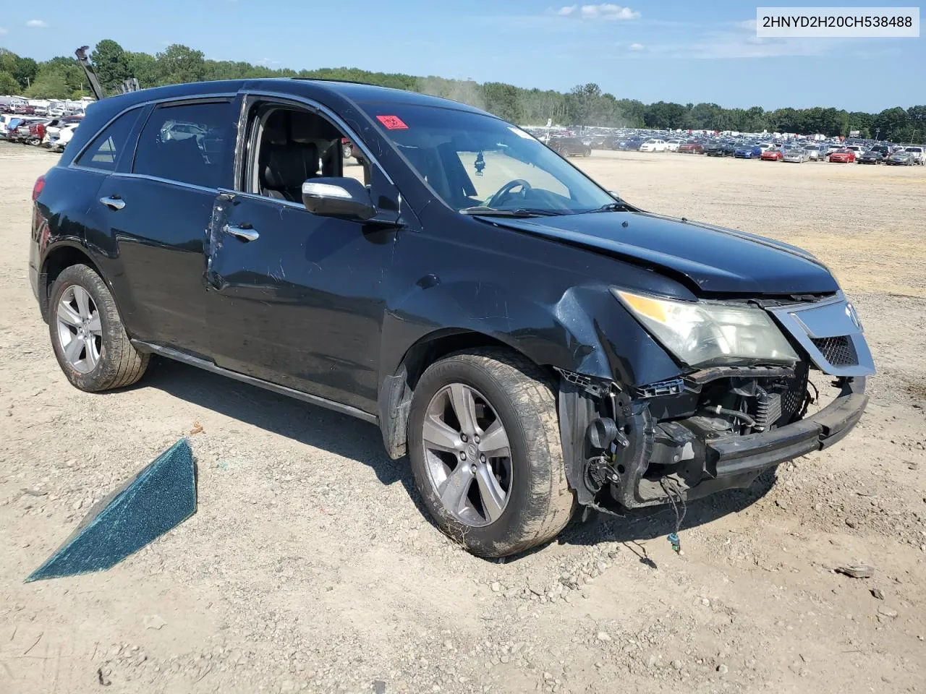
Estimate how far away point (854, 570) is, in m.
3.36
